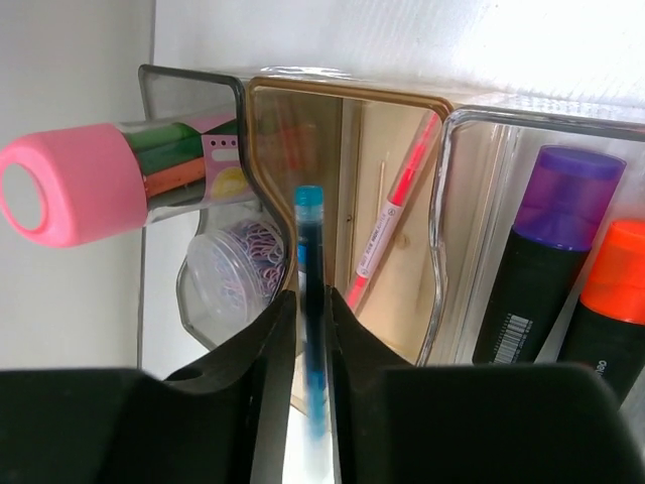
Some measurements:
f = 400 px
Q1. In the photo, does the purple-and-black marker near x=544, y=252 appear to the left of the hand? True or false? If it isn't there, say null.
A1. False.

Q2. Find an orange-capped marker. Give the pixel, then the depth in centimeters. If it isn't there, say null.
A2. x=610, y=303, 14.0cm

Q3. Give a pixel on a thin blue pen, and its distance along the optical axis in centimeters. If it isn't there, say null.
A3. x=310, y=242, 13.0cm

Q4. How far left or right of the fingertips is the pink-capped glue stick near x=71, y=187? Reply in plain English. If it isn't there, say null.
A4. Just about 8.0cm left.

